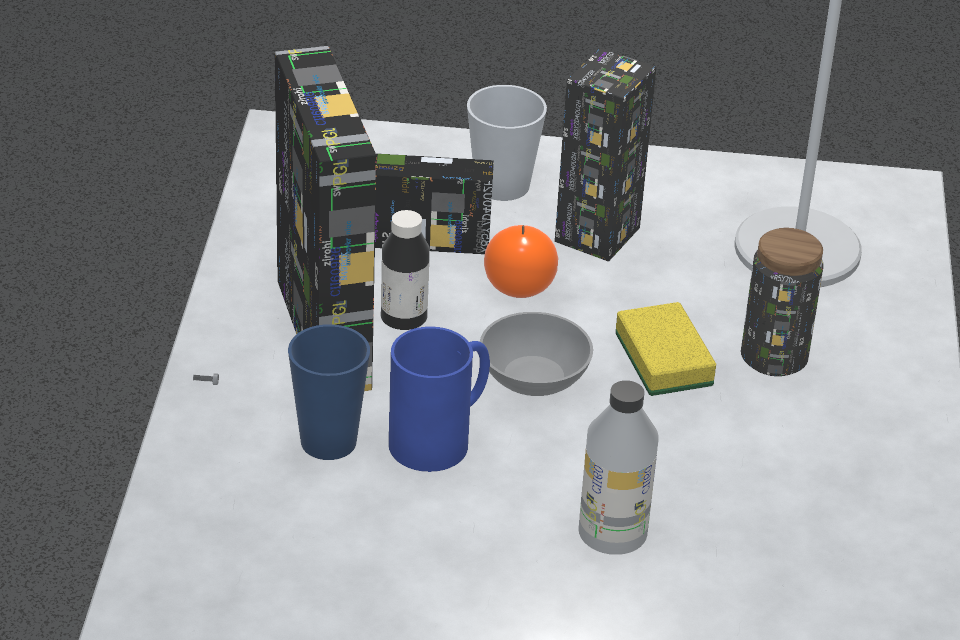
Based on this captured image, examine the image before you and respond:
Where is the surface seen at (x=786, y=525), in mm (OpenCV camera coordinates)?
(286, 192, 2228)

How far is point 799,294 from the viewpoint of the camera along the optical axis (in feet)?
7.650

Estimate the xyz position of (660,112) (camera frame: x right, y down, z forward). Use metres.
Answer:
(0.313, -0.360, 4.143)

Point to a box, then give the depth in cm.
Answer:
(604, 153), 246.6 cm

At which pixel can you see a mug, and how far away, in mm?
(433, 397), 2210 mm

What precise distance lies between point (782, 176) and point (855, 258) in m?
0.181

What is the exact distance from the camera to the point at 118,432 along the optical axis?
11.221 feet

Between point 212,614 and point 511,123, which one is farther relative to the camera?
point 511,123

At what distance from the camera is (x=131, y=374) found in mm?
3523

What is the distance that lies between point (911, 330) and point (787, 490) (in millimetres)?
297

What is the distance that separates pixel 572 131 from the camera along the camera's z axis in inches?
97.31

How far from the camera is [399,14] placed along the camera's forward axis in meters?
4.365

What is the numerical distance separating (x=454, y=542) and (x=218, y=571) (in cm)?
21.7

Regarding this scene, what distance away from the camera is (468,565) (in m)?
2.168

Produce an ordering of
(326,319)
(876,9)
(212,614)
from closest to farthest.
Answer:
(212,614) → (326,319) → (876,9)

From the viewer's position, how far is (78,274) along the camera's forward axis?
12.169ft

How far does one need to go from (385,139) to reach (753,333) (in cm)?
54.7

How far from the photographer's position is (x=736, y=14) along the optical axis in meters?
4.417

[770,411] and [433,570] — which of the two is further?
[770,411]
